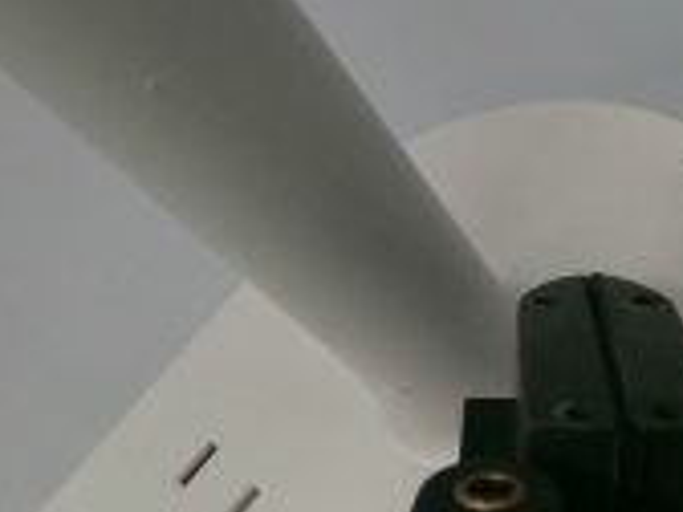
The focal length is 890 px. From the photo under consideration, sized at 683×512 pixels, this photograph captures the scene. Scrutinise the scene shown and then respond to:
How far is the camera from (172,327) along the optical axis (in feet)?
0.685

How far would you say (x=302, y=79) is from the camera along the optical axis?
7.9cm

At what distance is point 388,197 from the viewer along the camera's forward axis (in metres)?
0.091

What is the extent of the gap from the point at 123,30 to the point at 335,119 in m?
0.021

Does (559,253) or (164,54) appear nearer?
(164,54)

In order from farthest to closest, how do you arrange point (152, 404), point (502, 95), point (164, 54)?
point (502, 95), point (152, 404), point (164, 54)

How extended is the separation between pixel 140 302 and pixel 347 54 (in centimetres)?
8.0

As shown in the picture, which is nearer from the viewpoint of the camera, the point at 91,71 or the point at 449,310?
the point at 91,71

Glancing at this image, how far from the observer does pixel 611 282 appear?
0.379ft

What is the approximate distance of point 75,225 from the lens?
0.251 m

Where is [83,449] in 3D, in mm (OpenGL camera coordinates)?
(-55, -42, -203)

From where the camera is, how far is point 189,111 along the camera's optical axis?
0.076 meters

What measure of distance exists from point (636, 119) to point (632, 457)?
7.7 centimetres

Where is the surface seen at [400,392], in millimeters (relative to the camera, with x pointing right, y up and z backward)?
(7, -15, -96)

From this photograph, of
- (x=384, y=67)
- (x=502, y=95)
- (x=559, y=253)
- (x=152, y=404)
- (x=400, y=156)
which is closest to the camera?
(x=400, y=156)

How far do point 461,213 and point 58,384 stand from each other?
0.121m

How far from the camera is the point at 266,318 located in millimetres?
151

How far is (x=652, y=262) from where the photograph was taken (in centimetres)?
11.8

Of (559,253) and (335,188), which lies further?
(559,253)

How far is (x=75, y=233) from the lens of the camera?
0.817 feet

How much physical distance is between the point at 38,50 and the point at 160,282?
0.152 meters

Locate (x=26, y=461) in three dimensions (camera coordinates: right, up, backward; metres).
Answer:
(-0.069, -0.046, -0.211)

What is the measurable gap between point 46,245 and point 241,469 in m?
0.136
